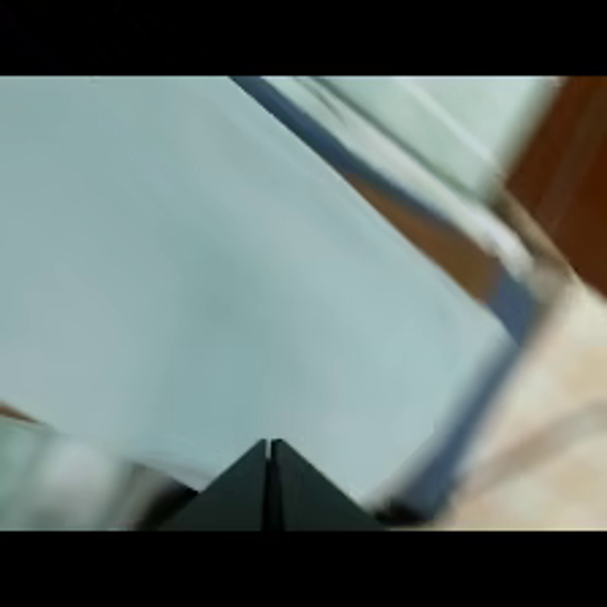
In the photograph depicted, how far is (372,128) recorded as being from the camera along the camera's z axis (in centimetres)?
35.4

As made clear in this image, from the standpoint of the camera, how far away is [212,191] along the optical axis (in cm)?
34.5

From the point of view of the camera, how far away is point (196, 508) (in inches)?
5.57

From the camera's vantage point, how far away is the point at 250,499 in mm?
148

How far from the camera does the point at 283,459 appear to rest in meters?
0.176

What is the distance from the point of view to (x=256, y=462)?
174 millimetres

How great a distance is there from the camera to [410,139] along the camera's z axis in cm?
36.4

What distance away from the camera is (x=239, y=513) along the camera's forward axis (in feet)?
0.455

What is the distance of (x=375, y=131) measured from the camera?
355mm
